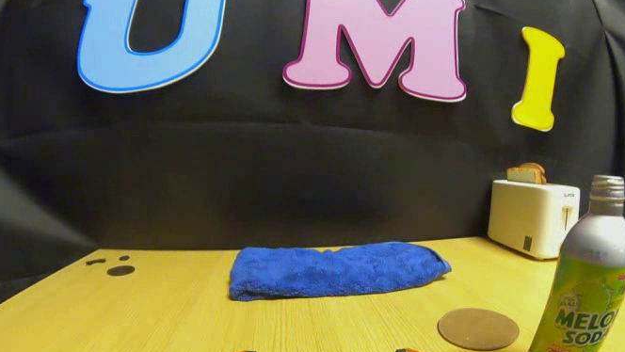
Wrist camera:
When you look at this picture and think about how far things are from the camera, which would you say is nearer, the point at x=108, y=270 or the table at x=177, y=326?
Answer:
the table at x=177, y=326
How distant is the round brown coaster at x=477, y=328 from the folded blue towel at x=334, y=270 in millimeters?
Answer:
approx. 223 mm
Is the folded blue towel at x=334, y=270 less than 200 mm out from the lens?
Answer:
no
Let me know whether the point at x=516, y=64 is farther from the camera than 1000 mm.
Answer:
no
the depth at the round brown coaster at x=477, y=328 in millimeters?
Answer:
approx. 250 mm
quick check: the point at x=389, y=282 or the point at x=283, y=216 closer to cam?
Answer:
the point at x=389, y=282
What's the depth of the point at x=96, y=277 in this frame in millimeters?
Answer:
approx. 389 mm
